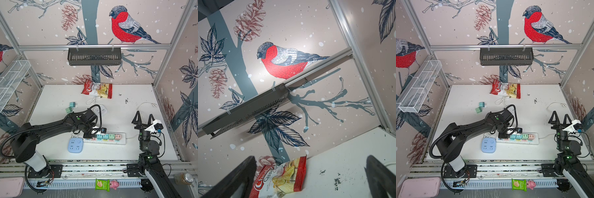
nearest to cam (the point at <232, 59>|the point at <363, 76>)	the point at <363, 76>
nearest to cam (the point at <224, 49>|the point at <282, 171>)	the point at <282, 171>
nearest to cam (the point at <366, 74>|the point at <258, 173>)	the point at <366, 74>
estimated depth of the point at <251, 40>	68 centimeters
